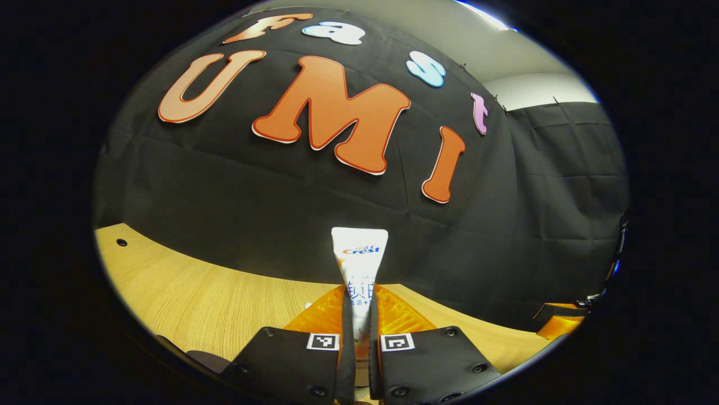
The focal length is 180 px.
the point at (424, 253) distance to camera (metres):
0.613
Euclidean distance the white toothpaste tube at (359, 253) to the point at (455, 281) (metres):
0.622
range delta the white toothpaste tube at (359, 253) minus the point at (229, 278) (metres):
-0.215
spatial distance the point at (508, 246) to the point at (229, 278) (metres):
0.901
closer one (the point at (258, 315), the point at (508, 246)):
point at (258, 315)
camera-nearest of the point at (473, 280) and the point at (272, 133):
point at (272, 133)
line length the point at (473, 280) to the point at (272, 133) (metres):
0.824
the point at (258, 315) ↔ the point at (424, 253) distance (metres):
0.575
